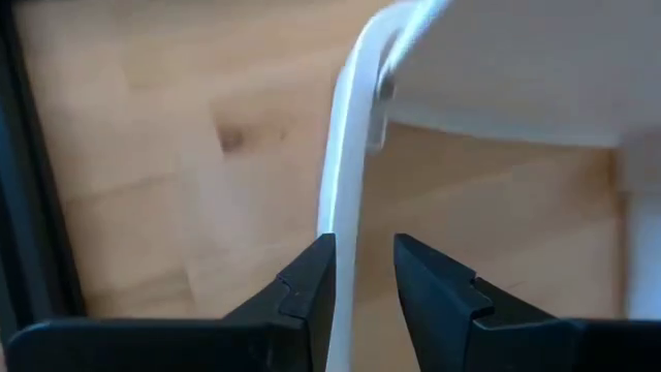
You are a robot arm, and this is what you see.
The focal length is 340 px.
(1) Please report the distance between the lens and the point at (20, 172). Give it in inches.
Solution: About 5 in.
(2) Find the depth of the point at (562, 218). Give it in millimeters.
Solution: About 184 mm.
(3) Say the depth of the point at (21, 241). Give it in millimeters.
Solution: About 133 mm.
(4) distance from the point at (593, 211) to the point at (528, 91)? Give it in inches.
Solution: About 4 in.
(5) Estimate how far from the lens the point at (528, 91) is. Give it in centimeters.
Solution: About 14 cm.
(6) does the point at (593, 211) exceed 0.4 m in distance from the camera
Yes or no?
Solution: No.
